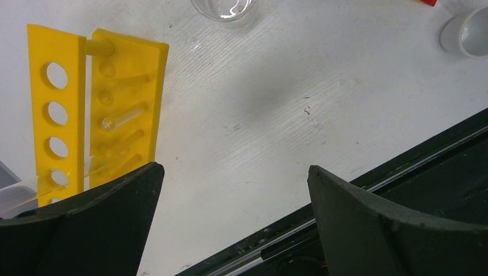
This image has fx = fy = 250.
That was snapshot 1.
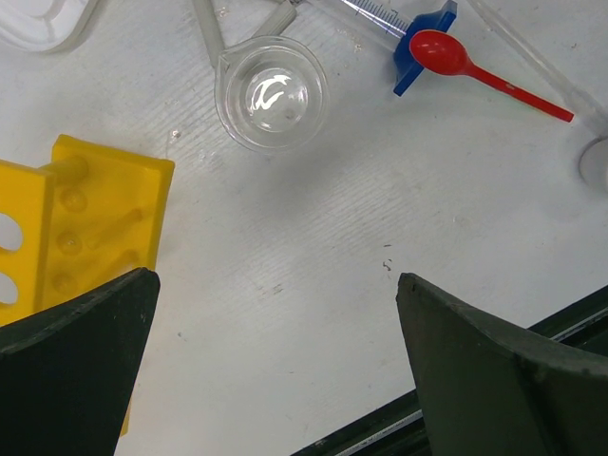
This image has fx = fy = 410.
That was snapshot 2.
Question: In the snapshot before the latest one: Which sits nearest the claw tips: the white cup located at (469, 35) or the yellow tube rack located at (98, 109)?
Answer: the yellow tube rack

